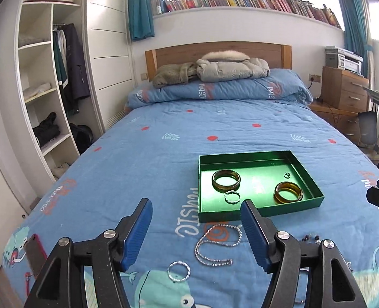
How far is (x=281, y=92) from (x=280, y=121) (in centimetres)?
52.8

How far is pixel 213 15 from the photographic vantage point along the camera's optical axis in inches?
50.91

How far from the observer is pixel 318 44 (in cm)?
114.6

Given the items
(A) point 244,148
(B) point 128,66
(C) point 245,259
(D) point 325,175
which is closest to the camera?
(C) point 245,259

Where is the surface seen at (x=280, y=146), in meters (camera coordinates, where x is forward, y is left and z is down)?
(0.569, -0.347, -0.029)

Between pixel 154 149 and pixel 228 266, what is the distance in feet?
1.652

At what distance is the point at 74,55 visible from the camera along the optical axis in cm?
91.9

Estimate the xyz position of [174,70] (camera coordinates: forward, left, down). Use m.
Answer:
(1.257, 0.126, -0.695)

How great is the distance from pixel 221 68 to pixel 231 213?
45.61 inches

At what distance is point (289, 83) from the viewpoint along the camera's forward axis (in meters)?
1.096

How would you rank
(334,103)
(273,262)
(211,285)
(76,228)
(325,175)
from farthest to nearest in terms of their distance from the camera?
(334,103) > (325,175) > (76,228) > (211,285) > (273,262)

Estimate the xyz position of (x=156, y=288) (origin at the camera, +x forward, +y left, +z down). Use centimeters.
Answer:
(21.7, 6.2, 23.4)

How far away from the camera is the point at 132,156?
24.52 inches

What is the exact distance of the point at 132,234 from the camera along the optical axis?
0.079m

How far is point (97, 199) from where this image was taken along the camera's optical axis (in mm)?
427

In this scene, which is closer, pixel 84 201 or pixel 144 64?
pixel 84 201

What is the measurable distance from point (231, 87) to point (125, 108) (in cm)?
92.4

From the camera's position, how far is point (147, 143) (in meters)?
0.703

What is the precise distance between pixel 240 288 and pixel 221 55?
1.491 meters

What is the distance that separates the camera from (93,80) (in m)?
1.157

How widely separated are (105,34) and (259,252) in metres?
1.834

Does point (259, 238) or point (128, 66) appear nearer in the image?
point (259, 238)
